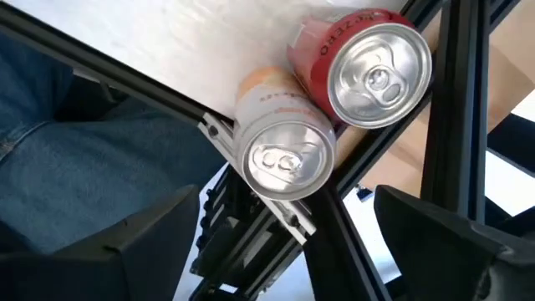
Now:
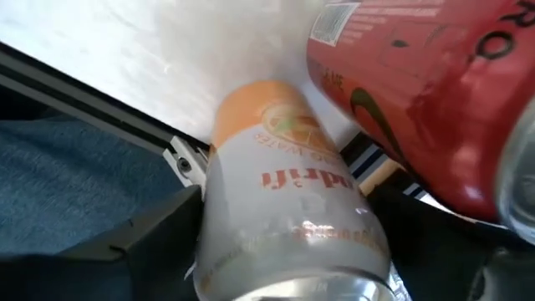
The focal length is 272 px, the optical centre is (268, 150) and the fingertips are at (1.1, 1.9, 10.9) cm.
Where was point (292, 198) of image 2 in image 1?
[274, 105]
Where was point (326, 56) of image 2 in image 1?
[292, 53]
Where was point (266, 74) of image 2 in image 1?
[265, 65]
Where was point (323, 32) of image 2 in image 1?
[291, 41]
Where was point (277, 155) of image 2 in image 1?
[269, 91]
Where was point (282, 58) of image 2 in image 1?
[275, 54]
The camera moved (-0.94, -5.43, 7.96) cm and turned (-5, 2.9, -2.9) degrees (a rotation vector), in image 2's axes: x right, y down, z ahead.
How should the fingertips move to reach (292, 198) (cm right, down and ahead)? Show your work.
Match in image 1: (274, 105)
Lens distortion: small
Without the rotation = (274, 105) rotated by (5, -2.9, 2.9) degrees = (263, 80)
Parallax in y = 80 - 198 = -118 px
Pixels from centre = 80 - 150 = -70 px
Depth = (focal length × move down - pixels from centre × move ahead) / parallax = (272 × (-5.43) - (-70) × 7.96) / (-118) = (-1476.96 - (-557.2)) / (-118) = -919.76 / (-118) = 7.8 cm
Right of the camera = (x - centre x) × depth / focal length = (292 - 268) × 7.8 / 272 = 0.7 cm
Down from the camera = (y - centre y) × depth / focal length = (198 - 150) × 7.8 / 272 = 1.4 cm
From the fingertips = (right, down, depth) - fingertips = (0.7, 1.4, 7.8) - (1.1, 1.9, 10.9) = (-0.4, -0.5, -3.1) cm
Between the fingers? maybe
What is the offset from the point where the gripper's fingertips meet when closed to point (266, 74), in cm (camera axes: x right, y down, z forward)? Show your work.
Match in image 1: (265, 65)
Lens distortion: small
Without the rotation = (265, 65) rotated by (5, -2.9, 2.9) degrees = (256, 38)
Parallax in y = 38 - 74 = -36 px
Pixels from centre = 38 - 150 = -112 px
Depth = (focal length × move down - pixels from centre × move ahead) / parallax = (272 × (-5.43) - (-112) × 7.96) / (-36) = (-1476.96 - (-891.52)) / (-36) = -585.44 / (-36) = 16.3 cm
Right of the camera = (x - centre x) × depth / focal length = (266 - 268) × 16.3 / 272 = -0.1 cm
Down from the camera = (y - centre y) × depth / focal length = (74 - 150) × 16.3 / 272 = -4.6 cm
From the fingertips = (right, down, depth) - fingertips = (-0.1, -4.6, 16.3) - (1.1, 1.9, 10.9) = (-1.2, -6.5, 5.4) cm
Between the fingers? no
